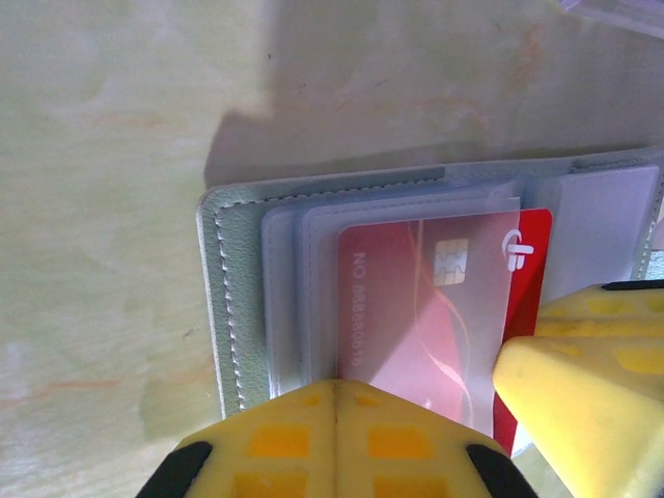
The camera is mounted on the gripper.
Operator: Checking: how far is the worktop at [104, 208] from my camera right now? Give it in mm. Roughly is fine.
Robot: 69 millimetres or so.
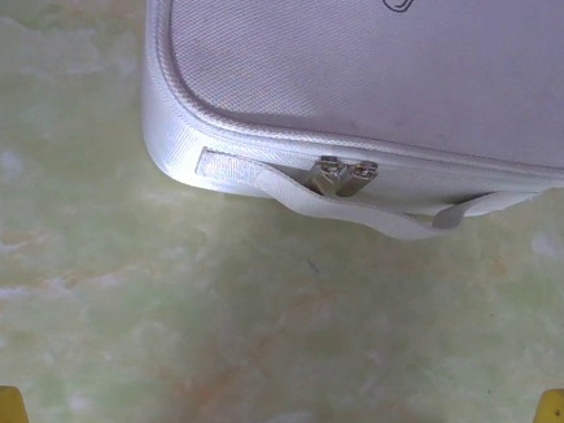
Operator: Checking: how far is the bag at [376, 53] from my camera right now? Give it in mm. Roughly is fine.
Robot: 249 millimetres or so.
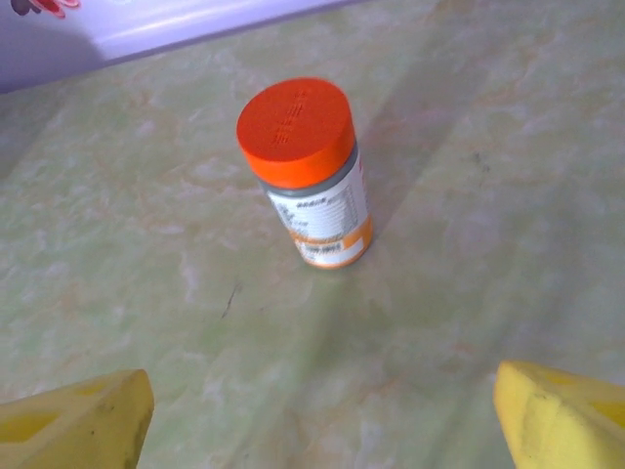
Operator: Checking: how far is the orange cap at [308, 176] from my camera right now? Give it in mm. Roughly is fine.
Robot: 162 millimetres or so.
